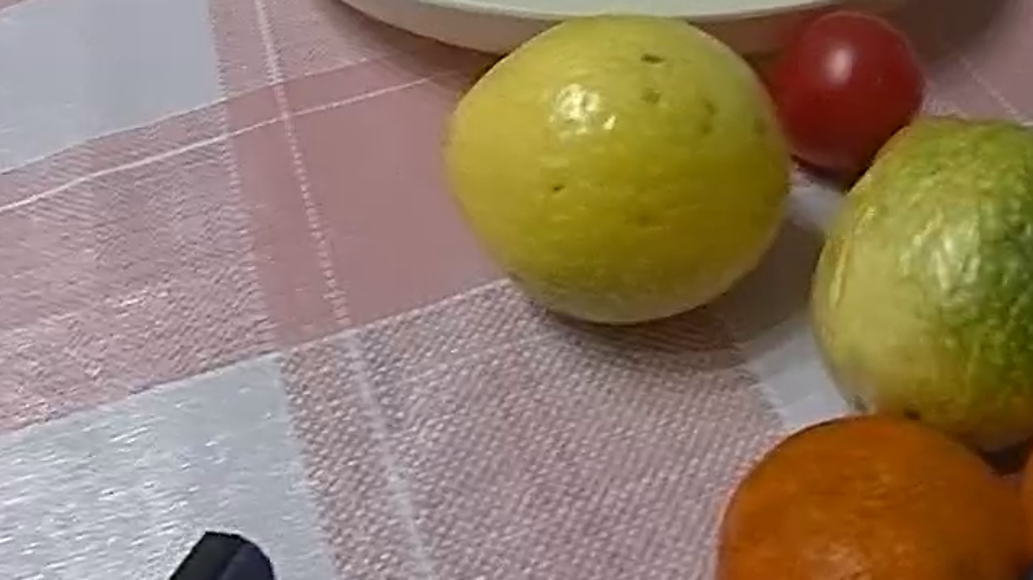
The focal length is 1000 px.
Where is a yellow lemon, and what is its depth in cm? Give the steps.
Position in the image: (621, 157)
Endpoints: (496, 263), (752, 71)
Size in pixels = sqrt((752 - 496)^2 + (263 - 71)^2) = 320 px
Real size ≈ 4.7 cm
Depth = focal length * real size / size in pixels = 1000 * 4.7 / 320 = 14.7 cm
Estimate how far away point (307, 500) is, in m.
0.143
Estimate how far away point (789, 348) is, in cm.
16.6
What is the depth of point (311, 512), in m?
0.142
